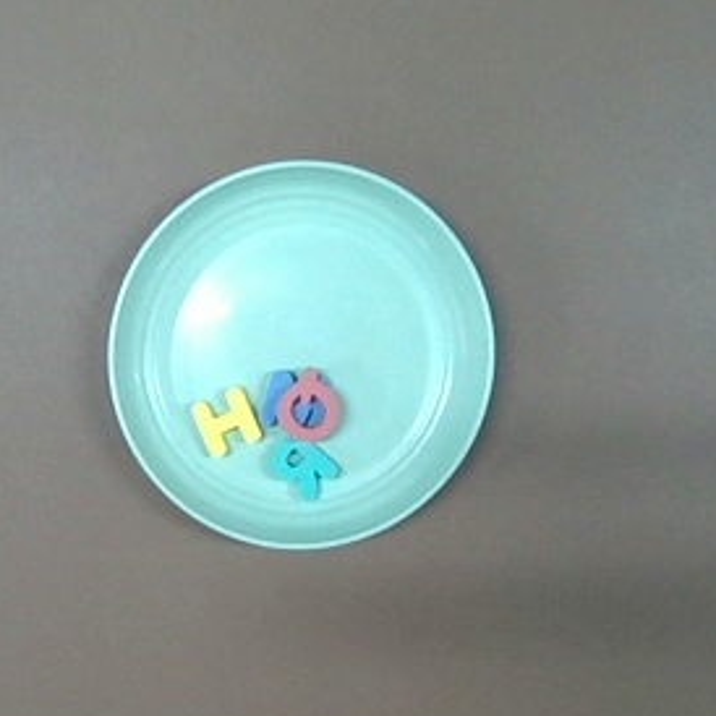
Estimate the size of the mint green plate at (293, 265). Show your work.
Physical size ≈ 20.0 cm
Opposite edges: (300, 163), (300, 547)
Size in the image = 547 − 163 = 384 px
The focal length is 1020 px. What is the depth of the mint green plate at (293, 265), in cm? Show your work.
Distance = focal length × physical size ÷ size in the image = 1020 × 20.0 ÷ 384 = 53.1 cm
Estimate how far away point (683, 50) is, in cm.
51.4
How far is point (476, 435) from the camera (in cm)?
55.2
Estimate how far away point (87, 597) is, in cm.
58.1
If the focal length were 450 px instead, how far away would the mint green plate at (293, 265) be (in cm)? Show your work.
Distance = focal length × physical size ÷ size in the image = 450 × 20.0 ÷ 384 = 23.4 cm
